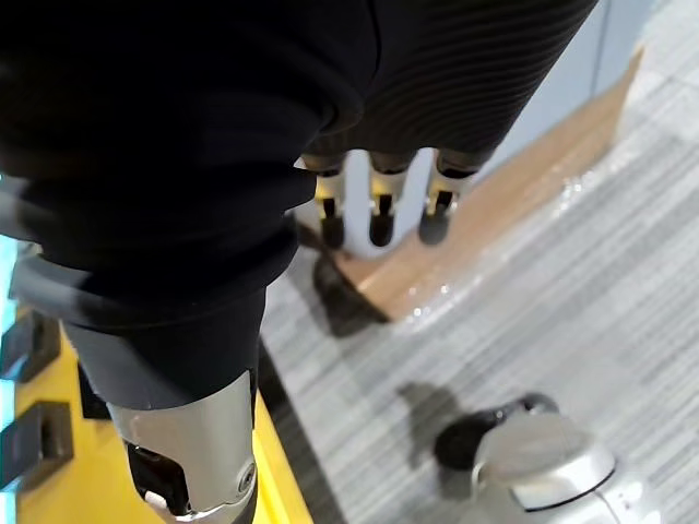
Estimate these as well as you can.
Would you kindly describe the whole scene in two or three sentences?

A black and silver robotic hand fills much of the upper left of the view, with its fingers pointing downwards. Beyond it are a streaky grey floor, a pale surface with a brown strip along its base, and a blurry silver and black object at the lower right. Part of something yellow with black pieces on it shows at the lower left.

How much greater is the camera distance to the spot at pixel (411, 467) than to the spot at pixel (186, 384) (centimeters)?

The spot at pixel (411, 467) is 47.6 cm farther back.

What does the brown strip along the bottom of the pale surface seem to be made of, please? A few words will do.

Wood or cardboard

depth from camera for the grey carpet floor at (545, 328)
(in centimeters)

The camera is 53.6 cm from the grey carpet floor at (545, 328).

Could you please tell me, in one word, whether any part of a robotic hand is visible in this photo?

Yes

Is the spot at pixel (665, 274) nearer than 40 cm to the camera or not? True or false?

False

